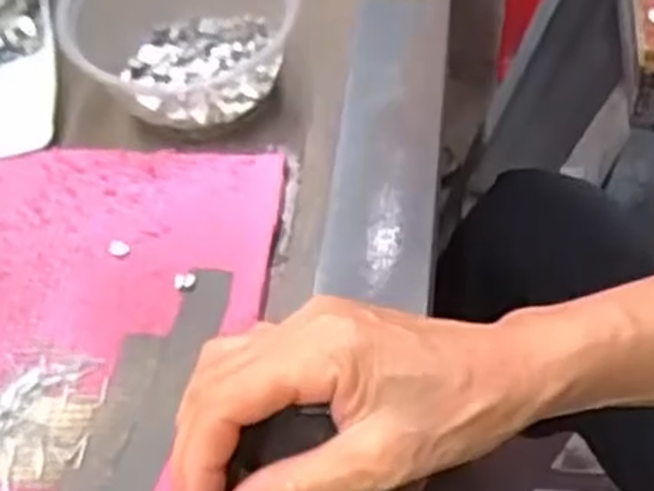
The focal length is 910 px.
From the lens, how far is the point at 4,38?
0.49 meters

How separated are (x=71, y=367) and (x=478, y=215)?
0.32 metres

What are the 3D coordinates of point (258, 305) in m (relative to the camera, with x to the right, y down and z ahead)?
(-0.027, 0.026, 0.393)

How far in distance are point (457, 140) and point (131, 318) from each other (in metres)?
1.04

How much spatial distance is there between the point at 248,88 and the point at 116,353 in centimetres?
14.6

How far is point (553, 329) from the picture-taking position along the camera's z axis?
1.074 feet

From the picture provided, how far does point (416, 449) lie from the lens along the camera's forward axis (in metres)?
0.30

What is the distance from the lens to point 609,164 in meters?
0.61

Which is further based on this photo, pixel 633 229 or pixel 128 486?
pixel 633 229

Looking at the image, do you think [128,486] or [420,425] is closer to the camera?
[420,425]

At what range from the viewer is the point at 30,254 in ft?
1.37

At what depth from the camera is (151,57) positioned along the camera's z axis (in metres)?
0.48

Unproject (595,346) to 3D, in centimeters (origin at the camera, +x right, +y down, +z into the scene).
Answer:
(9.8, 3.7, 32.1)

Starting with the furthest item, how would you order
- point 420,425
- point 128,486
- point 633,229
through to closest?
point 633,229, point 128,486, point 420,425

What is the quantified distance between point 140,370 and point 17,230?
0.316 ft

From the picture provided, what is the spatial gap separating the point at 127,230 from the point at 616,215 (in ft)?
1.15

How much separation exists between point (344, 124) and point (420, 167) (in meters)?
0.05

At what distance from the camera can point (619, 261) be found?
63.0 cm

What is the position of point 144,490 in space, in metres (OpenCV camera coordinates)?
(-0.067, 0.092, 0.348)

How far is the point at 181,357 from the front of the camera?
14.96 inches

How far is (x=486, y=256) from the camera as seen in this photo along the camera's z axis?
0.63 m

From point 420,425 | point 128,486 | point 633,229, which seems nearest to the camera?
point 420,425
